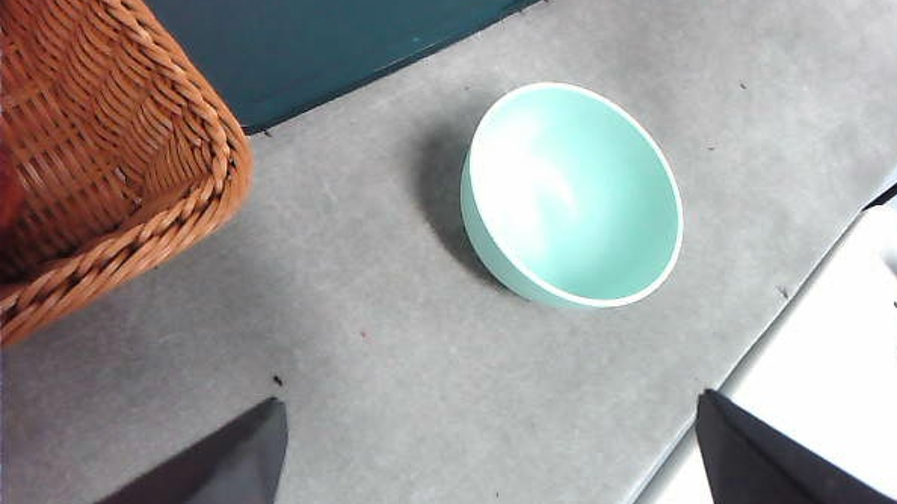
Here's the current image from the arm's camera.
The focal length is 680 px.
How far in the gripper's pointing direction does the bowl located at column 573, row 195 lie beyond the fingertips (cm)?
~28cm
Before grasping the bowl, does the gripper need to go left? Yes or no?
No
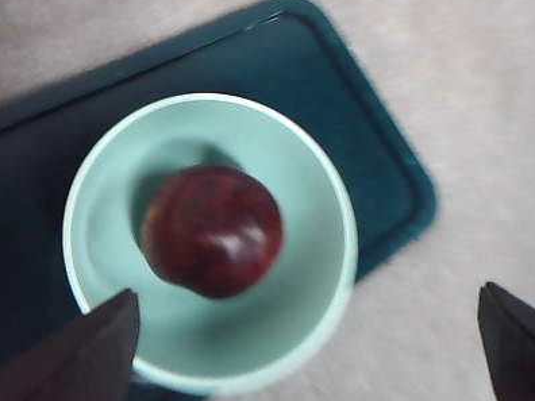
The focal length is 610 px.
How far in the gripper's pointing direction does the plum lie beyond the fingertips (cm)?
~13cm
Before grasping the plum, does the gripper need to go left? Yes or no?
Yes
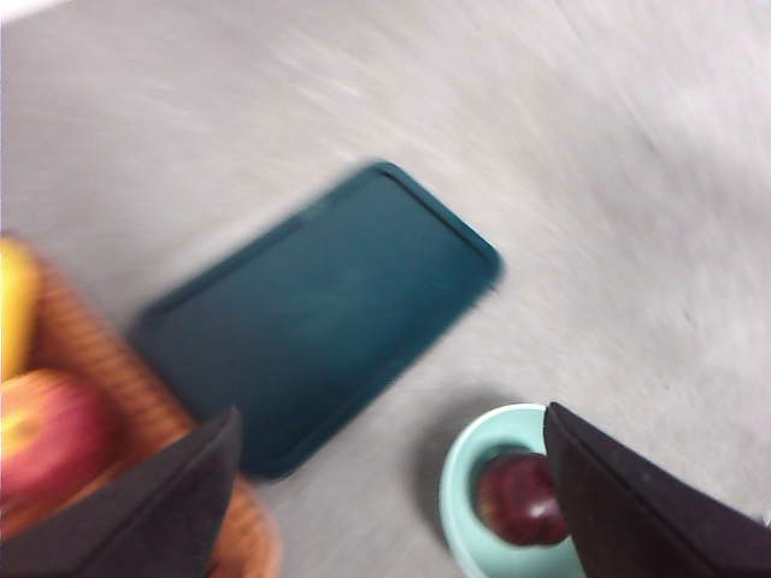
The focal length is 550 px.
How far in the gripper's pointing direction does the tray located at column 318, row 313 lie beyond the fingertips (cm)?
~29cm
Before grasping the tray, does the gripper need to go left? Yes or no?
Yes
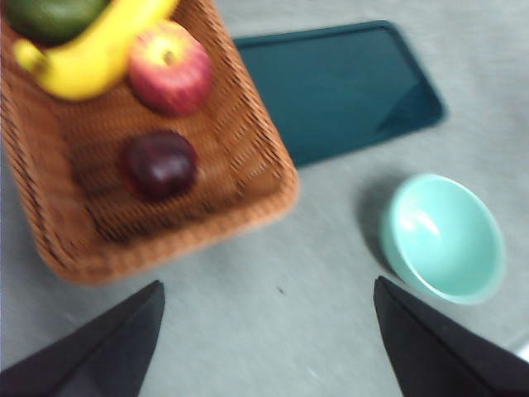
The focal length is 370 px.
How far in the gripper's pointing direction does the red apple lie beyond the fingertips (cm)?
~22cm
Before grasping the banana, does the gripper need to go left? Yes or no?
Yes
